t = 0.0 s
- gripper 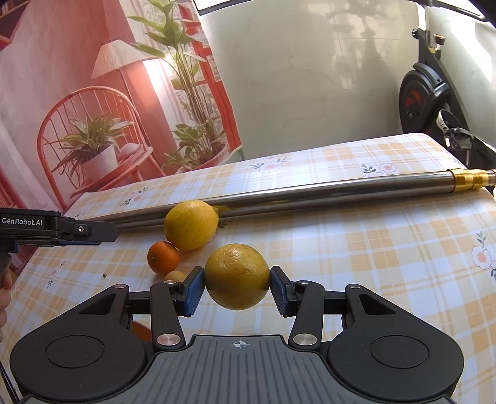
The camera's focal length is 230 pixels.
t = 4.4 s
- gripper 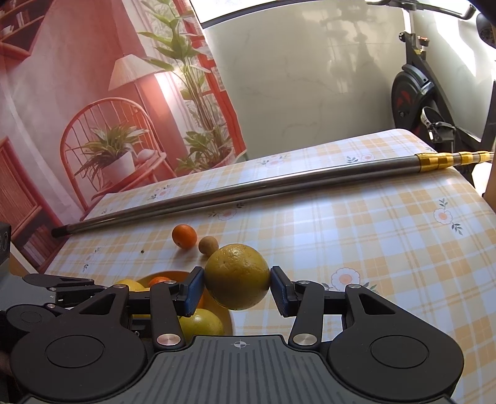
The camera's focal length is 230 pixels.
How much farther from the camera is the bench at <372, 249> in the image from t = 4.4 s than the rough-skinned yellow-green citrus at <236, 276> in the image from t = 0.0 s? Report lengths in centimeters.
11
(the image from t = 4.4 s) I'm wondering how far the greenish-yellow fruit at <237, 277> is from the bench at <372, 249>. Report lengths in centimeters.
19
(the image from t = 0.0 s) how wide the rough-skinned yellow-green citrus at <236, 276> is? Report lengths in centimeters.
4
